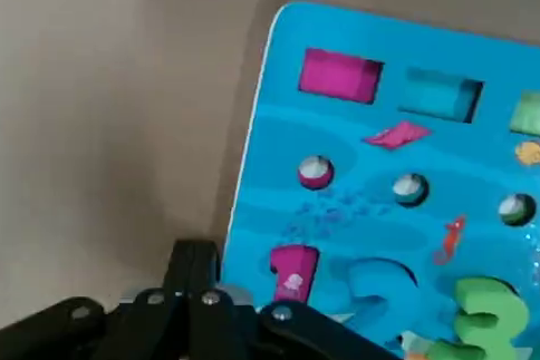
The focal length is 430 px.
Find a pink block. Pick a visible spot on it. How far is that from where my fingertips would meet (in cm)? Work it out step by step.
Where the fingertips would meet: at (196, 264), depth: about 15.6 cm
Pink block: at (333, 74), depth: about 13.8 cm
Forward = object depth - fingertip depth = 13.8 - 15.6 = -1.8 cm
Right of the fingertips: about 4.5 cm
Down from the fingertips: about -6.7 cm
Total distance = sqrt(forward^2 + right^2 + down^2) = sqrt((-1.8)^2 + 4.5^2 + (-6.7)^2) = 8.3 cm
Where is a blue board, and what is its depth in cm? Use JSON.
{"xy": [432, 132], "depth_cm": 14.0}
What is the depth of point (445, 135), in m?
0.140
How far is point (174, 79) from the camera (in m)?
0.144
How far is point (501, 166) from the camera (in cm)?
14.2
